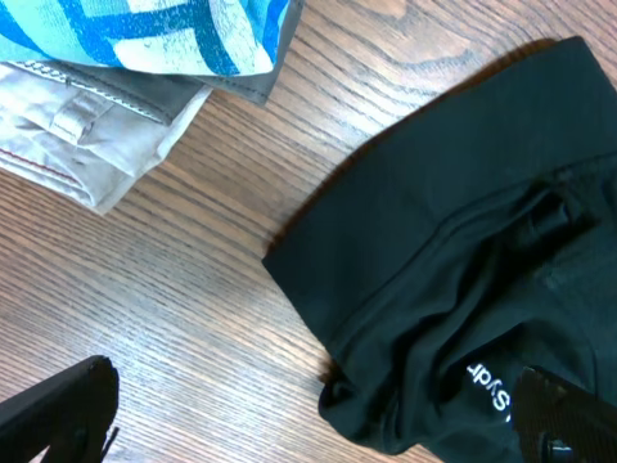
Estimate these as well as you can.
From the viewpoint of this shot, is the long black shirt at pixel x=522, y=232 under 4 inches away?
No
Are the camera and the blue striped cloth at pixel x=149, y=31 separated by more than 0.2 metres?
No
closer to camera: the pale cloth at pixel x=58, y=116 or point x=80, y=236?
pale cloth at pixel x=58, y=116
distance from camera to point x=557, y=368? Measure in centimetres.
20.4
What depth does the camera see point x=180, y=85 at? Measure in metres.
0.150
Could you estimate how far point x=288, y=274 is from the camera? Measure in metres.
0.212
